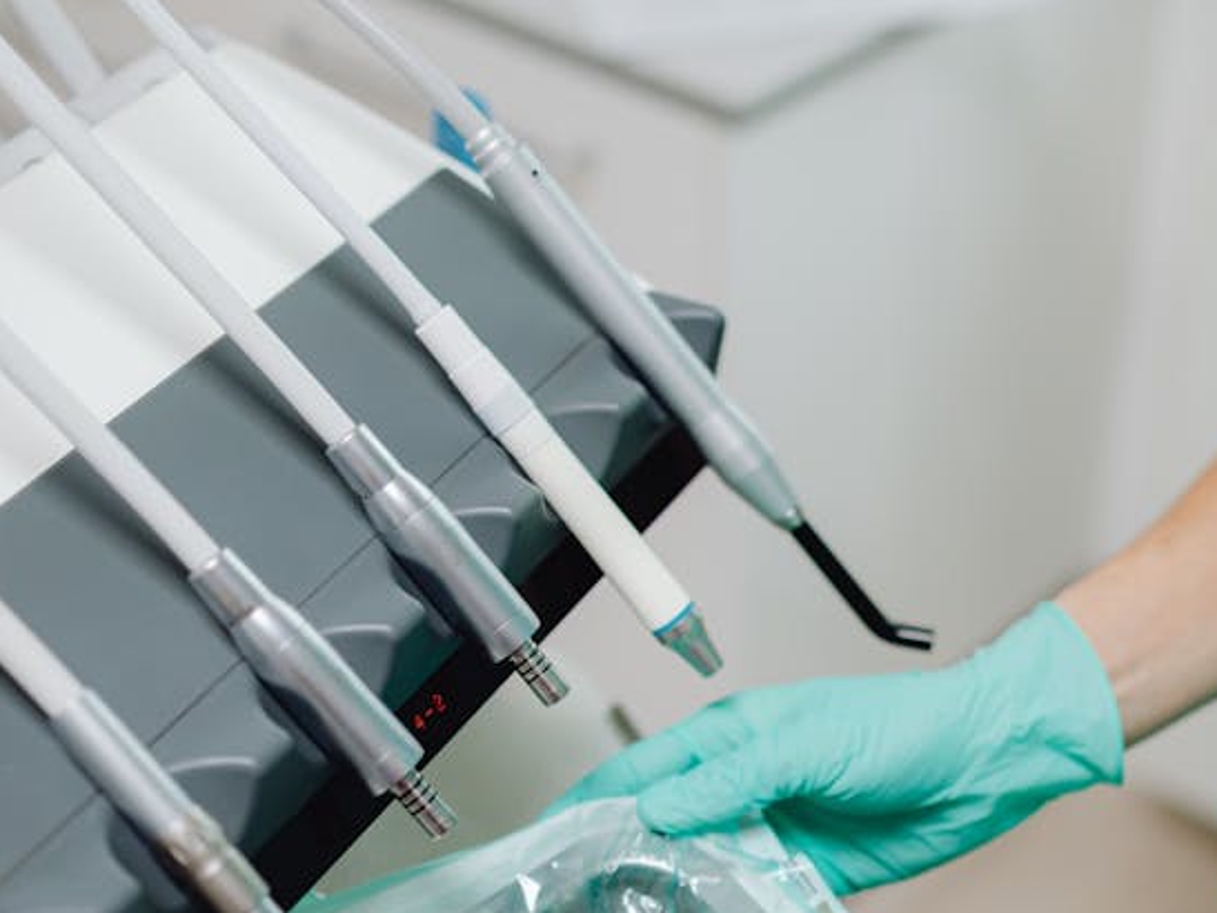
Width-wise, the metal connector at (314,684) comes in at 22mm.
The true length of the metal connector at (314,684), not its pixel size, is 102mm.
